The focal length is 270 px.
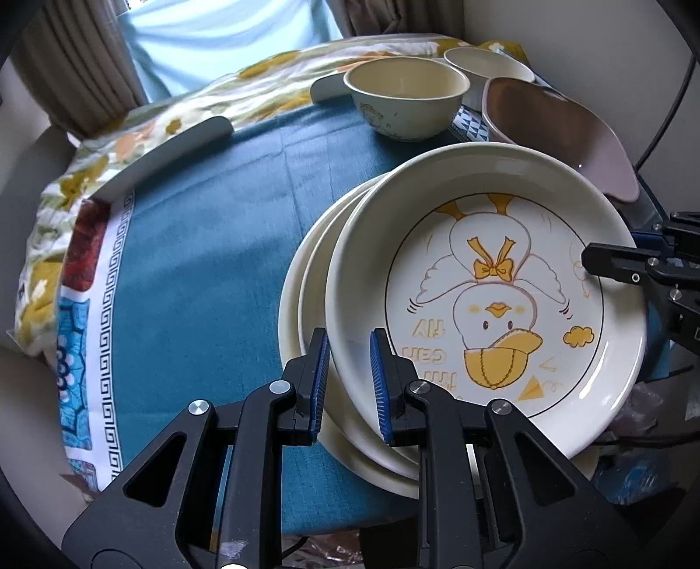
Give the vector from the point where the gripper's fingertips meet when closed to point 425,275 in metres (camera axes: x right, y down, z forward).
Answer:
(0.041, -0.032, 0.015)

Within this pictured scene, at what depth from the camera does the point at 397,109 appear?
7.70 inches

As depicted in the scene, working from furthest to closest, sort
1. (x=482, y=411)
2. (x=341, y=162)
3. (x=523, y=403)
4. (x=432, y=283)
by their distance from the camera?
(x=341, y=162) → (x=432, y=283) → (x=523, y=403) → (x=482, y=411)

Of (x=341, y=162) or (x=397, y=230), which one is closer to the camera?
(x=397, y=230)

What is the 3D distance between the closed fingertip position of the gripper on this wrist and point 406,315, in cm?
3.1

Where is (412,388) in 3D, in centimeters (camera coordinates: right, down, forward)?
(1.9, 3.6, 7.5)

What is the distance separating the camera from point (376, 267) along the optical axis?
5.58 inches

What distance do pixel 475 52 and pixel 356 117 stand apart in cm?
20.6

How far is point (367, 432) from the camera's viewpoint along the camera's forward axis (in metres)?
0.096

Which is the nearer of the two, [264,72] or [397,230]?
[397,230]

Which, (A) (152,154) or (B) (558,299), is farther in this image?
(A) (152,154)

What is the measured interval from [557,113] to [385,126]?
0.640 feet

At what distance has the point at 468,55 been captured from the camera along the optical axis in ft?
0.823

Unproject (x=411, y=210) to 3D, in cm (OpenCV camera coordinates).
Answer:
(3.5, -3.4, 15.1)

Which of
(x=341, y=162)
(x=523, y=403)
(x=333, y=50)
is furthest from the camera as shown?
(x=333, y=50)

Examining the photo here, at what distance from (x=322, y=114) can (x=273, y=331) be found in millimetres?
250

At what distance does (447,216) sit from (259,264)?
142 mm

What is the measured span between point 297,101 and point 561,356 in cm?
70.6

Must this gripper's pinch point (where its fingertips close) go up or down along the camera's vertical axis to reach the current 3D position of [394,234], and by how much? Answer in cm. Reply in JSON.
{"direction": "up", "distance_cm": 5.4}

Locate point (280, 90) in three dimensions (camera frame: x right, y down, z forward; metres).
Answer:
(-0.228, -0.575, 0.710)

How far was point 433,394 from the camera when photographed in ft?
0.236

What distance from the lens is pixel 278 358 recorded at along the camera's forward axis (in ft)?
0.545

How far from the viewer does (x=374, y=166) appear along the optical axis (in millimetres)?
233

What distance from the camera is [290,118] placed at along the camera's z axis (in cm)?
28.6

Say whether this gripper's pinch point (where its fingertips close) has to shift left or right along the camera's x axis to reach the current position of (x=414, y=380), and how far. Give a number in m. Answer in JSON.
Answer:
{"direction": "right", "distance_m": 0.021}

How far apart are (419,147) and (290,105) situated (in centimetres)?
48.9

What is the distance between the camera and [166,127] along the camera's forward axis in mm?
706
